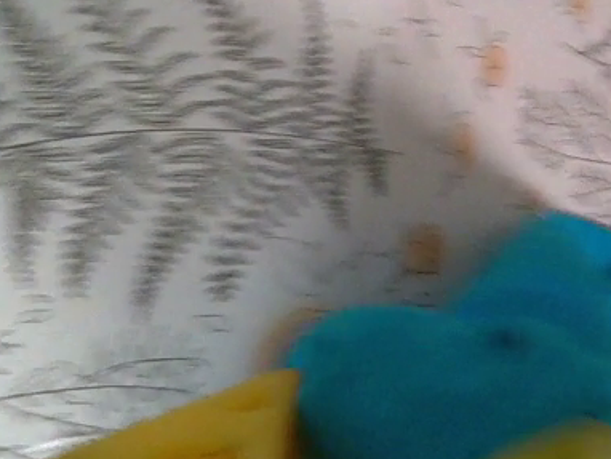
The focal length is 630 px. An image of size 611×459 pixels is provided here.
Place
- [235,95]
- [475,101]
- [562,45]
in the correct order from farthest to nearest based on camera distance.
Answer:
1. [562,45]
2. [475,101]
3. [235,95]

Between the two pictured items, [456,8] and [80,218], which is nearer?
[80,218]

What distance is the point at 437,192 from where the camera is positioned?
0.22 metres

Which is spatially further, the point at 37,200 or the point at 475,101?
the point at 475,101

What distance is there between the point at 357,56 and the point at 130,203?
0.09 m

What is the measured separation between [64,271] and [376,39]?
12.1cm

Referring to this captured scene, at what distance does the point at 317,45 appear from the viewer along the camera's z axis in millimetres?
196

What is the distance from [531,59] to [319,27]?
0.322ft

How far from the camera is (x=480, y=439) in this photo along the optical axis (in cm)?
7.1

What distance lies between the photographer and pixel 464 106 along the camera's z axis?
22.5 cm

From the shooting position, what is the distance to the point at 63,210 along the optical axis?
163 millimetres

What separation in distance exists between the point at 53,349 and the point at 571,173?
0.20 meters

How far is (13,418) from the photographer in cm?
16.0

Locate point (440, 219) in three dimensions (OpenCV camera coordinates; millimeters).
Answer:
(48, -4, 220)

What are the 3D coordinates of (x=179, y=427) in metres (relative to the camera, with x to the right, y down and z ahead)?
(-0.015, 0.023, 0.077)

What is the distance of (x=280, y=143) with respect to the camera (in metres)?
0.19

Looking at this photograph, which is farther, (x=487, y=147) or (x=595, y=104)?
(x=595, y=104)

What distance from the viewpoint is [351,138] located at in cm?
20.3

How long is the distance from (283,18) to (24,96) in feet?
0.26

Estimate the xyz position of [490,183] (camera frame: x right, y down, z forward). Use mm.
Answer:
(70, -18, 232)

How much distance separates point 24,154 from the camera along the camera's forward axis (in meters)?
0.16

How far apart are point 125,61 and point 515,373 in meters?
0.13

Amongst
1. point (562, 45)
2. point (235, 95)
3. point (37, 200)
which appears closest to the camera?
point (37, 200)
